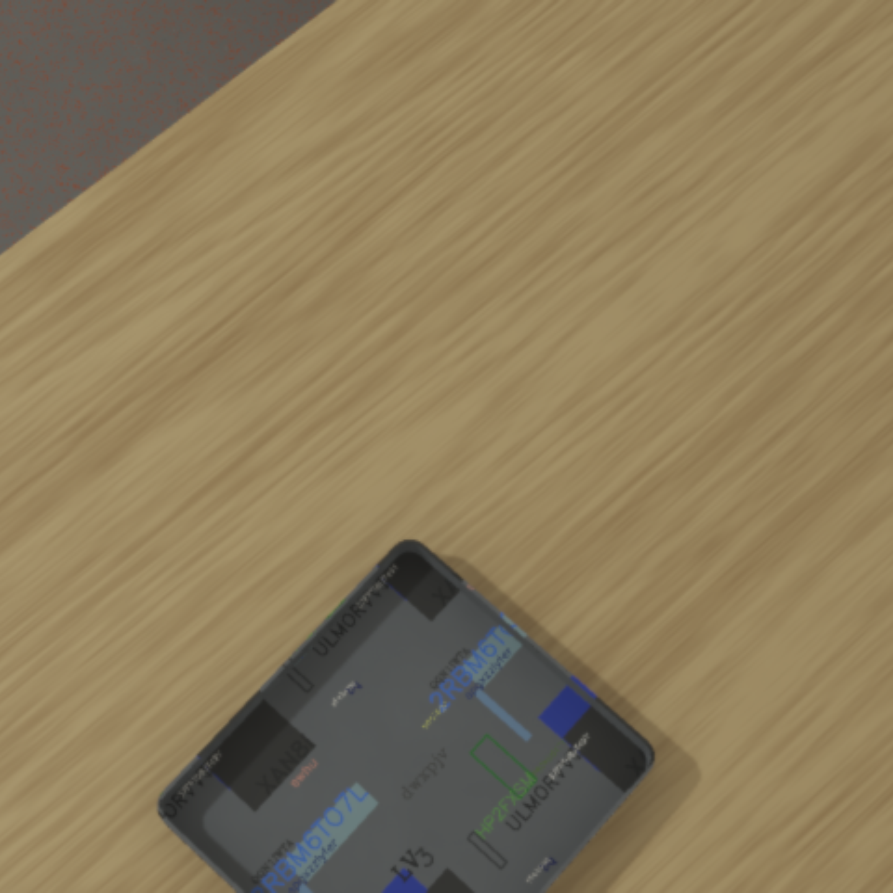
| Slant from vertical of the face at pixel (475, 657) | 90 degrees |
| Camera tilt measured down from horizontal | 72 degrees |
